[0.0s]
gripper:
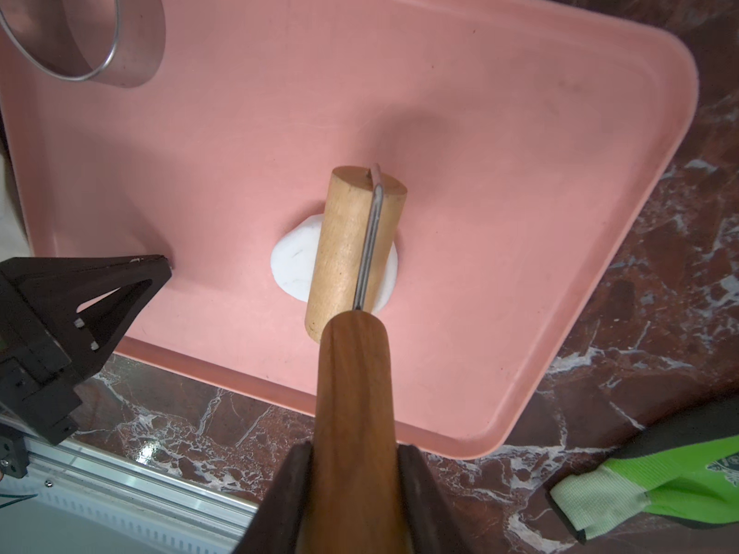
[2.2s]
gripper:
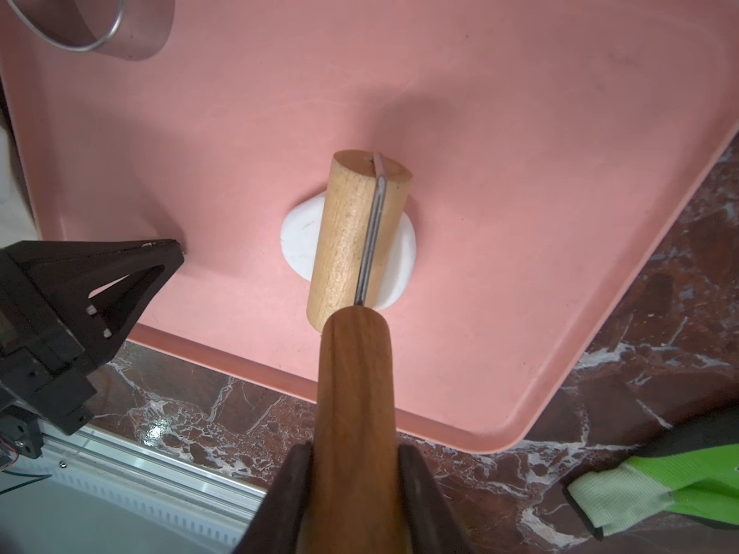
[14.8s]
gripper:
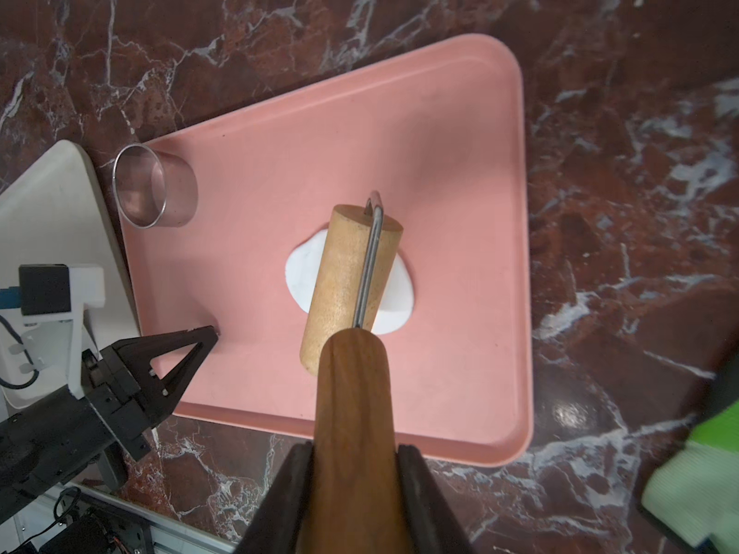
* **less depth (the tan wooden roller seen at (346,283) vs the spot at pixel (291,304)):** the tan wooden roller seen at (346,283)
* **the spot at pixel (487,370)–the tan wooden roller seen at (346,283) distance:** 13.3cm
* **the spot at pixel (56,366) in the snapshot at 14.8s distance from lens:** 21.9cm
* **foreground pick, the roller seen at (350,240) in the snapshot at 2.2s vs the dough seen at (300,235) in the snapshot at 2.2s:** the roller
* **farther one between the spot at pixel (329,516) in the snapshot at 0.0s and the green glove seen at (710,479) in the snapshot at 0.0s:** the green glove seen at (710,479) in the snapshot at 0.0s
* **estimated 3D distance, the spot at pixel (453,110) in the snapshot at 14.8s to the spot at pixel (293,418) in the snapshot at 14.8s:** 27.7cm
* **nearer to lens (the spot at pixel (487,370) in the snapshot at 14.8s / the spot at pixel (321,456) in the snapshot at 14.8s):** the spot at pixel (321,456) in the snapshot at 14.8s
